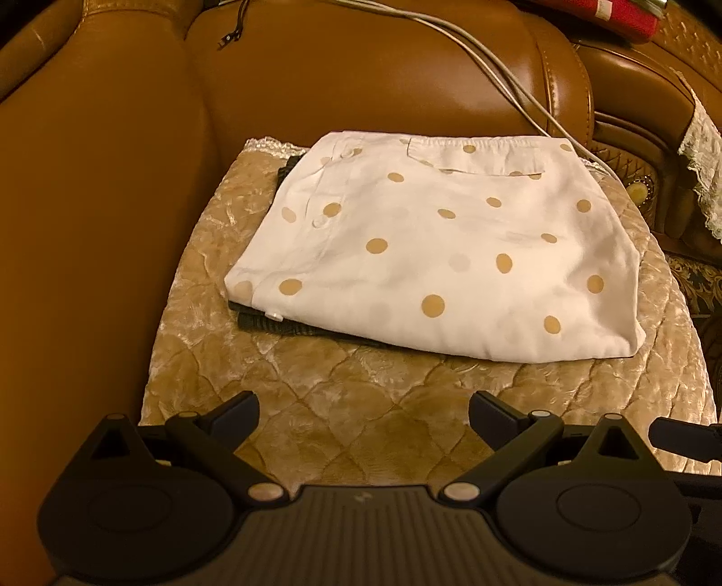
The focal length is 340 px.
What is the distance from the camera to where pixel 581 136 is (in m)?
0.334

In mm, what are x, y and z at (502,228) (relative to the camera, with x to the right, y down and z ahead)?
(98, -60, 216)

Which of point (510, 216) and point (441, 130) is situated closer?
point (510, 216)

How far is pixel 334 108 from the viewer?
1.074 ft

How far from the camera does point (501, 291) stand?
190 mm

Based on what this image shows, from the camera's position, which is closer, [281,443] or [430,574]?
[430,574]

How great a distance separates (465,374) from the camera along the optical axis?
200 millimetres

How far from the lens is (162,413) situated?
0.612 feet

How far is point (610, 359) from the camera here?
19.1cm

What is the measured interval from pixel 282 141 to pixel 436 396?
1.056 ft

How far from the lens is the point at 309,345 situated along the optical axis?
0.217m

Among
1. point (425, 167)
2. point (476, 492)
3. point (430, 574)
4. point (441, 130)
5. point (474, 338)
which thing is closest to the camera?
point (430, 574)

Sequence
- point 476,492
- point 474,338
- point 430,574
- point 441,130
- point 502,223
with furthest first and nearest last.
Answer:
1. point 441,130
2. point 502,223
3. point 474,338
4. point 476,492
5. point 430,574

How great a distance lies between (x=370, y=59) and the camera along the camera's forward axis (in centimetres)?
30.3

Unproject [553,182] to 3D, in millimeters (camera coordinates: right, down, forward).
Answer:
(163, -113, 239)

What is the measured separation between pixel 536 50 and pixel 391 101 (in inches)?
8.87

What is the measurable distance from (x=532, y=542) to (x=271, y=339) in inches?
8.08

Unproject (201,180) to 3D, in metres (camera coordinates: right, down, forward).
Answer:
(-0.177, -0.145, 0.313)

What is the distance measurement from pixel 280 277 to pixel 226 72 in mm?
325

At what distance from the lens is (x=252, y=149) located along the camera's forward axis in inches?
12.87

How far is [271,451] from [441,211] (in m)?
0.192

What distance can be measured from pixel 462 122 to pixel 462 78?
2.26 inches

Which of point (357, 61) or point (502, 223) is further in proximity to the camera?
point (357, 61)
